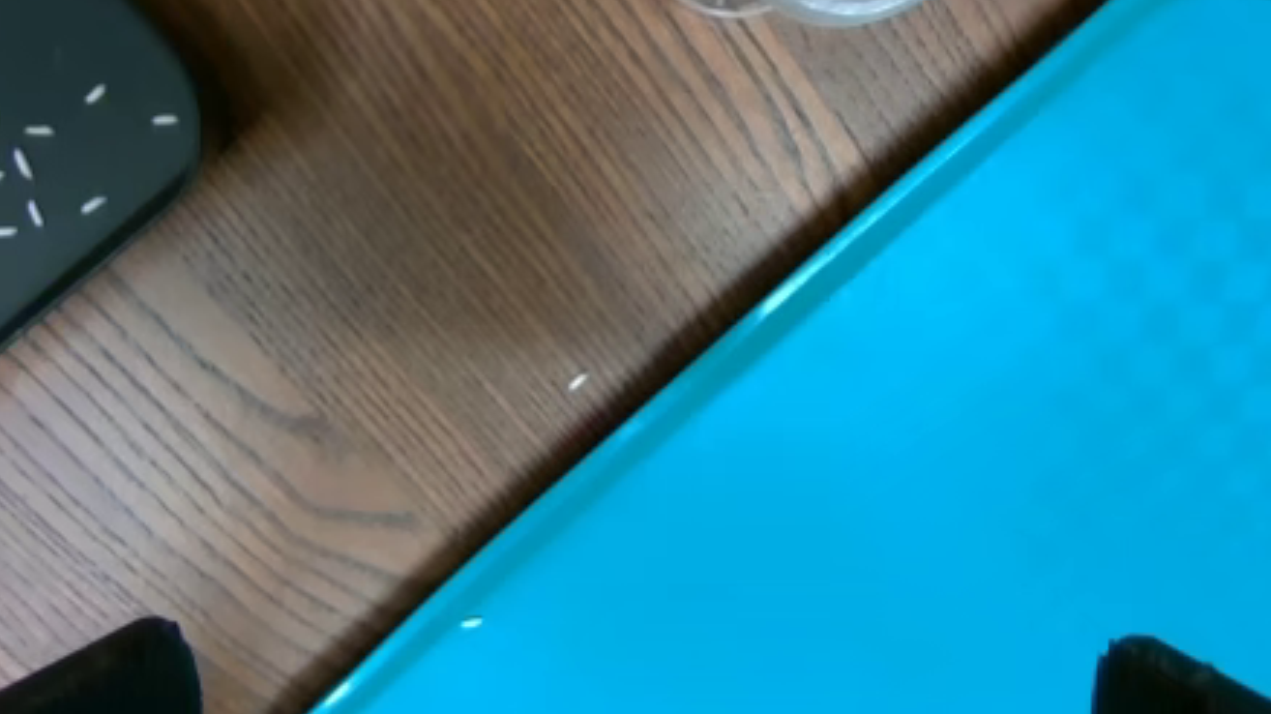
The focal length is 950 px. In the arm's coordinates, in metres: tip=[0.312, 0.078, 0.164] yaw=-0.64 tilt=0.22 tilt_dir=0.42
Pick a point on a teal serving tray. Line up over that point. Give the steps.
Teal serving tray: at (1022, 454)
Spot straight below the gripper: (576, 300)
Error right in the picture ≈ 0.132 m
Error up in the picture ≈ -0.047 m
Picture right, in the arm's axes = (cos(yaw), sin(yaw)) = (cos(-0.64), sin(-0.64)) = (0.802, -0.597)
Picture up, in the arm's axes = (-sin(yaw), cos(yaw)) = (0.597, 0.802)
Move = error right × picture right + error up × picture up = 0.132 × (0.802, -0.597) + (-0.047) × (0.597, 0.802) = (0.078, -0.116) m
Target = tip + move = (0.312, 0.078) + (0.078, -0.116) = (0.390, -0.038) m
Distance to move = √(0.078² + (-0.116)²) = 0.140 m
Lined up already (within 0.02 m)? 0.140 ≥ 0.02, so no
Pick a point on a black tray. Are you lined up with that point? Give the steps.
Black tray: at (39, 137)
Spot straight below the gripper: (576, 300)
Error right in the picture ≈ -0.133 m
Error up in the picture ≈ 0.044 m
Picture right, in the arm's axes = (cos(yaw), sin(yaw)) = (cos(-0.64), sin(-0.64)) = (0.802, -0.597)
Picture up, in the arm's axes = (-sin(yaw), cos(yaw)) = (0.597, 0.802)
Move = error right × picture right + error up × picture up = -0.133 × (0.802, -0.597) + 0.044 × (0.597, 0.802) = (-0.080, 0.115) m
Target = tip + move = (0.312, 0.078) + (-0.080, 0.115) = (0.232, 0.193) m
Distance to move = √((-0.080)² + 0.115²) = 0.140 m
Lined up (within 0.02 m)? 0.140 ≥ 0.02, so no
